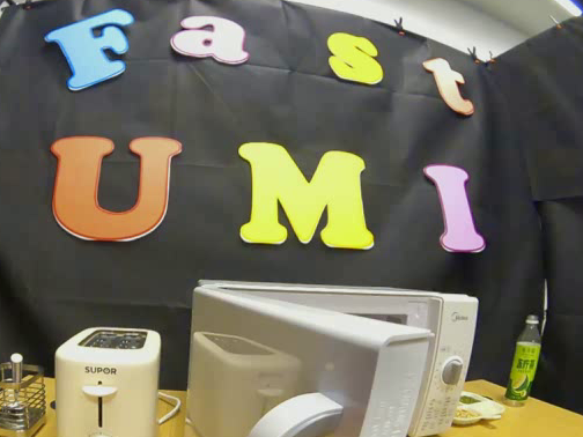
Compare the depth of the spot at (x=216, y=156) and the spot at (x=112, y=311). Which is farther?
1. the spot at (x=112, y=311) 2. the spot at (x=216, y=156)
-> 2
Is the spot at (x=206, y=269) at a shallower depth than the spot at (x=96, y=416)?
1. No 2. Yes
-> 1
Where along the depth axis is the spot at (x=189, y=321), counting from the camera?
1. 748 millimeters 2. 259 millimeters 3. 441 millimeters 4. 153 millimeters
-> 1
